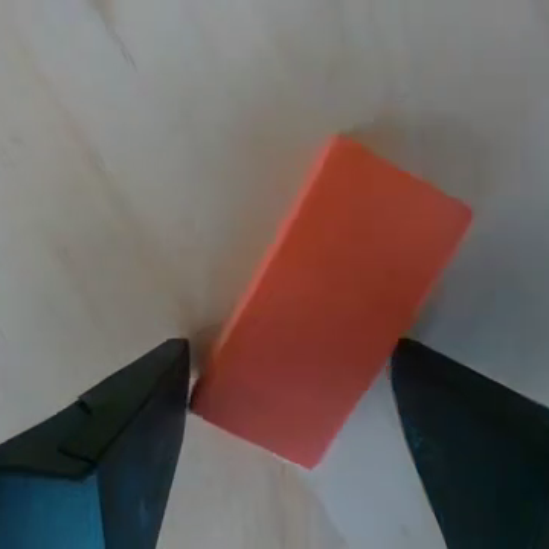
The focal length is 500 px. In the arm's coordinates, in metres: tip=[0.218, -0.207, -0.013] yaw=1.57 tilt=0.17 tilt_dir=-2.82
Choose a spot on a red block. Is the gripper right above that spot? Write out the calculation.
Red block: at (336, 298)
Spot straight below the gripper: (300, 365)
Gap right in the picture ≈ 0.007 m
Gap up in the picture ≈ 0.017 m
Picture right, in the arm's axes = (cos(yaw), sin(yaw)) = (cos(1.57), sin(1.57)) = (0.001, 1.000)
Picture up, in the arm's axes = (-sin(yaw), cos(yaw)) = (-1.000, 0.001)
Move = gap right * picture right + gap up * picture up = 0.007 * (0.001, 1.000) + 0.017 * (-1.000, 0.001) = (-0.017, 0.007) m
New position = tip + move = (0.218, -0.207) + (-0.017, 0.007) = (0.201, -0.200) m
Length of the move = sqrt((-0.017)^2 + 0.007^2) = 0.018 m
Lined up (within 0.02 m)? 0.018 < 0.02, so yes
